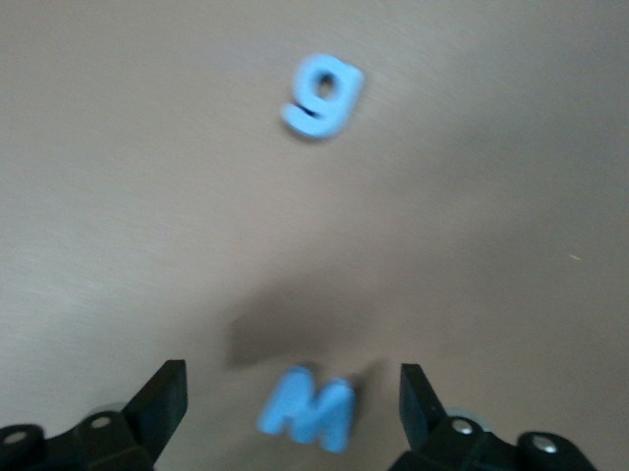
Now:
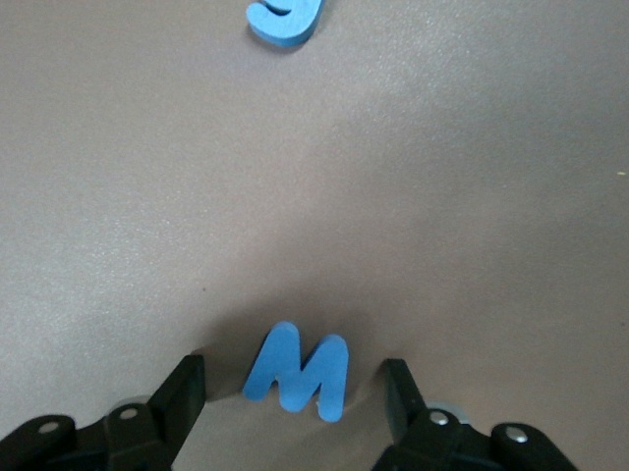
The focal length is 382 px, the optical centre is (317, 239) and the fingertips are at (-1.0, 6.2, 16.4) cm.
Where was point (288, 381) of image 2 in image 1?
[297, 416]
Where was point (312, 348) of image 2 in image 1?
[320, 389]
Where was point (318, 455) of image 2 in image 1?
out of view
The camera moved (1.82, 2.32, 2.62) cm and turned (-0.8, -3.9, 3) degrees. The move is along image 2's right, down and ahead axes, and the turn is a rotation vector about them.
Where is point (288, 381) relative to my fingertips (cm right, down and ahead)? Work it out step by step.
In image 1: (297, 416)
Lens distortion: small
Without the rotation = (297, 416) rotated by (0.8, 3.9, -3) degrees = (332, 410)
Parallax in x = 332 - 288 = 44 px
Pixels from centre = 332 - 317 = 15 px
Depth = (focal length * move right - pixels from centre * move ahead) / parallax = (382 * 1.82 - 15 * 2.62) / 44 = (695.24 - 39.3) / 44 = 655.94 / 44 = 14.9 cm
Right of the camera = (x - centre x) * depth / focal length = (288 - 317) * 14.9 / 382 = -1.1 cm
Down from the camera = (y - centre y) * depth / focal length = (381 - 239) * 14.9 / 382 = 5.5 cm
From the fingertips = (right, down, depth) - fingertips = (-1.1, 5.5, 14.9) - (-1.0, 6.2, 16.4) = (-0.1, -0.7, -1.5) cm
Would the fingertips close on that exact spot? yes
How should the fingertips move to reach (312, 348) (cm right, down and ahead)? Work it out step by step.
In image 1: (320, 389)
Lens distortion: small
Without the rotation = (320, 389) rotated by (0.8, 3.9, -3) degrees = (354, 382)
Parallax in x = 354 - 312 = 42 px
Pixels from centre = 354 - 317 = 37 px
Depth = (focal length * move right - pixels from centre * move ahead) / parallax = (382 * 1.82 - 37 * 2.62) / 42 = (695.24 - 96.94) / 42 = 598.3 / 42 = 14.2 cm
Right of the camera = (x - centre x) * depth / focal length = (312 - 317) * 14.2 / 382 = -0.2 cm
Down from the camera = (y - centre y) * depth / focal length = (348 - 239) * 14.2 / 382 = 4.1 cm
From the fingertips = (right, down, depth) - fingertips = (-0.2, 4.1, 14.2) - (-1.0, 6.2, 16.4) = (0.8, -2.1, -2.2) cm
Would the fingertips close on that exact spot? no
